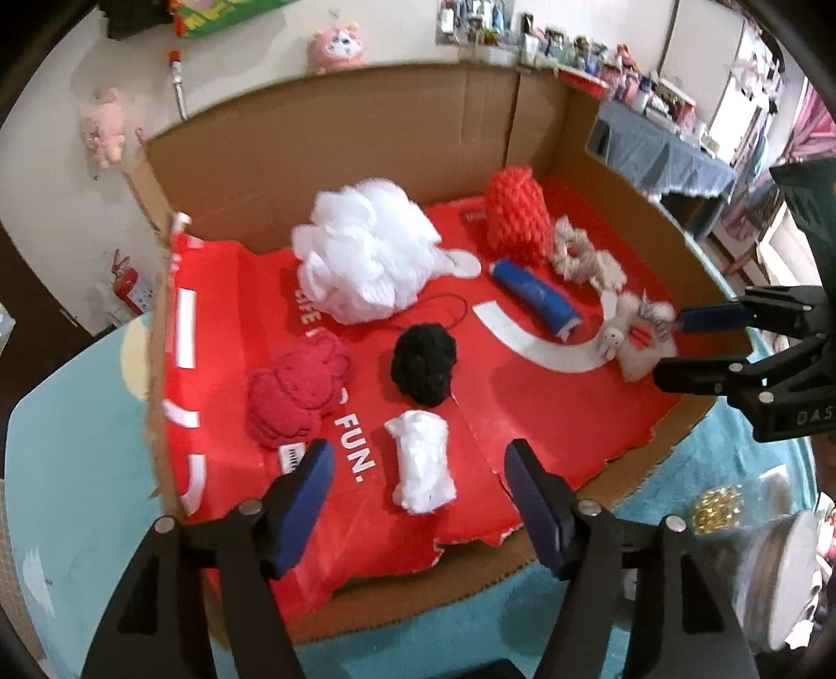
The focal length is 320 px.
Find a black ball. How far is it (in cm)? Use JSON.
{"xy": [425, 350], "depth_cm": 16.4}
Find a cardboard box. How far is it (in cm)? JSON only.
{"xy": [248, 166], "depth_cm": 16.9}
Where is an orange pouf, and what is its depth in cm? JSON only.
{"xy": [515, 206], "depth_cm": 21.4}
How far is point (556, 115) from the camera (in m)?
0.213
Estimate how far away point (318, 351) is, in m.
0.166
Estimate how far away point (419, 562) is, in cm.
12.4
